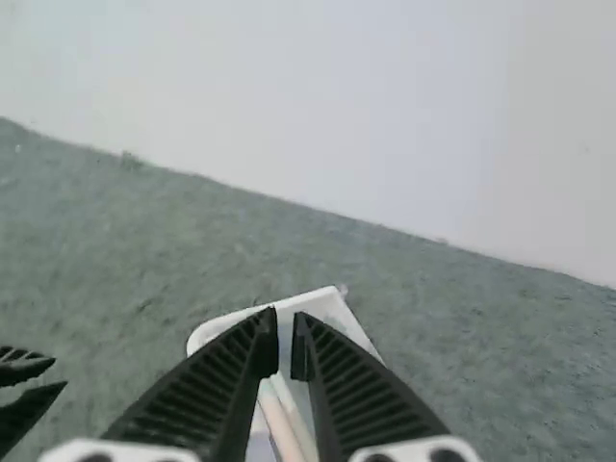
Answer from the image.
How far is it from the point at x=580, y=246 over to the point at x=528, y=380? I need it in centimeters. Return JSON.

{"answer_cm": 17.5}

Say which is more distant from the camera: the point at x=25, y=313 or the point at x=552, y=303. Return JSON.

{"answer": "point at x=552, y=303"}

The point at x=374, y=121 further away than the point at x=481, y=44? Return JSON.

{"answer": true}

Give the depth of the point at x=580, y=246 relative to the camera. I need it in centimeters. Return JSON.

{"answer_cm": 46.3}

